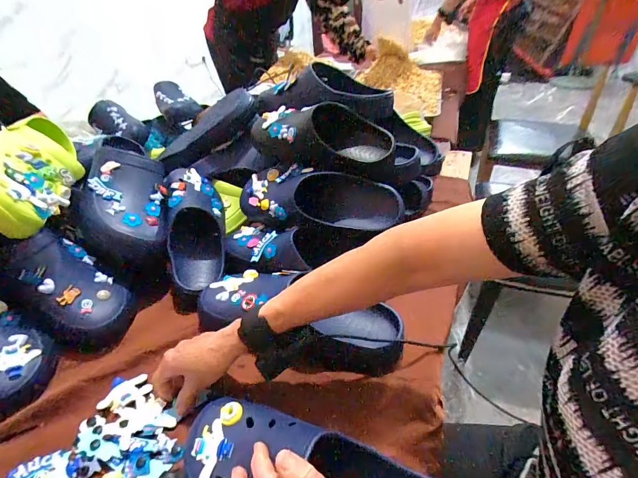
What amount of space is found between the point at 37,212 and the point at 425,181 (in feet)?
2.277

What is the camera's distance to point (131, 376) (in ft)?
1.511

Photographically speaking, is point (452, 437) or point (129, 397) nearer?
point (129, 397)

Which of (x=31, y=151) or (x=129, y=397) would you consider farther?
(x=31, y=151)

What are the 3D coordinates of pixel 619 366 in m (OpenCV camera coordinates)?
(0.173, 0.073, 0.192)

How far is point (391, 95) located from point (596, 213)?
1.509ft

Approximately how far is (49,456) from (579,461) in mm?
516

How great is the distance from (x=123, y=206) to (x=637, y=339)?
61.6cm

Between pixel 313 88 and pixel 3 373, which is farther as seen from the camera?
pixel 313 88

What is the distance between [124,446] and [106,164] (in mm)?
419

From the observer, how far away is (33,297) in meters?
0.478

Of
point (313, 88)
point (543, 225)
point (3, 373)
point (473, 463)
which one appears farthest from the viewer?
point (313, 88)

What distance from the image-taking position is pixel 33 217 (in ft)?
1.416

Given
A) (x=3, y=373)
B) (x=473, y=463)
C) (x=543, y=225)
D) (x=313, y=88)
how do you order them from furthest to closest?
(x=313, y=88)
(x=473, y=463)
(x=3, y=373)
(x=543, y=225)

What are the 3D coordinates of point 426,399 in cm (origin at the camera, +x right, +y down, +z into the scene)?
(13.7, 20.5, 42.5)

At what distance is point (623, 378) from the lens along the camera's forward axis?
0.624 feet

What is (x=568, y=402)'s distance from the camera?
0.721 ft

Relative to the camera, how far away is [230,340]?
37.0 cm

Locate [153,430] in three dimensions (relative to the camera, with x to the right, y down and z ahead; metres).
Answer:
(-0.198, 0.229, 0.398)

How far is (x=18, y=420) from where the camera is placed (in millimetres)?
417

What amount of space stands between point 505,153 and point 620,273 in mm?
1454

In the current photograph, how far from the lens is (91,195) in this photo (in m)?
0.531

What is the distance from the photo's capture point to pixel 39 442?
1.307 ft
